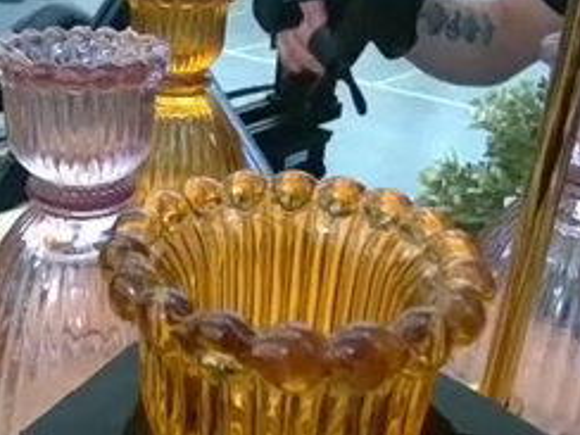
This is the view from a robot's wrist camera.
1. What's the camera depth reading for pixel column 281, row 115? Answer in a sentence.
The camera is separated from pixel column 281, row 115 by 0.784 metres.
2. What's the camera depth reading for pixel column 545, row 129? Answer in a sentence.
From where the picture was taken, pixel column 545, row 129 is about 0.129 metres away.
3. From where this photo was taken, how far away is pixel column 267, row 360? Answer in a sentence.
From the look of it, pixel column 267, row 360 is 0.068 metres from the camera.
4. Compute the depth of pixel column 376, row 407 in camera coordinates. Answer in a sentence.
Seen from the camera, pixel column 376, row 407 lies at a depth of 0.074 metres.
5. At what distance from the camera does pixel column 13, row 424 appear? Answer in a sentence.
From the viewpoint of this photo, pixel column 13, row 424 is 0.164 metres away.
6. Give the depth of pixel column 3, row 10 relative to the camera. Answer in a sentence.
The camera's distance to pixel column 3, row 10 comes out to 0.963 metres.
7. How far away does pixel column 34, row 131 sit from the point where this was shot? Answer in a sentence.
From the lens, pixel column 34, row 131 is about 0.148 metres away.
